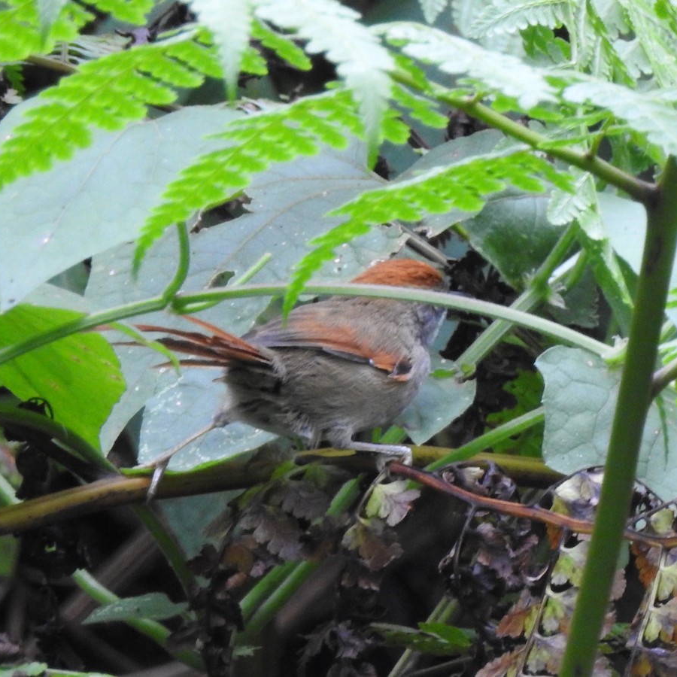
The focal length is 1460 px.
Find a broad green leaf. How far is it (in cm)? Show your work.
Position in the image: (235, 253)
Endpoints: (102, 438), (362, 148)
Size in the image = √((362 - 102)² + (438 - 148)²) = 389 px
Physical size ≈ 9.9 cm
Distance from the camera = focal length · physical size / size in the image = 1460 · 9.9 / 389 = 37.2 cm
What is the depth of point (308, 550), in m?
0.324
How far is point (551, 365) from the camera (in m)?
0.344
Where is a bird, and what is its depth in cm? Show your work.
Position in the image: (322, 364)
Endpoints: (146, 464), (441, 323)
Size in the image = √((441 - 146)² + (464 - 323)²) = 327 px
Physical size ≈ 9.3 cm
Distance from the camera = focal length · physical size / size in the image = 1460 · 9.3 / 327 = 41.5 cm
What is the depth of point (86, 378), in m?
0.330
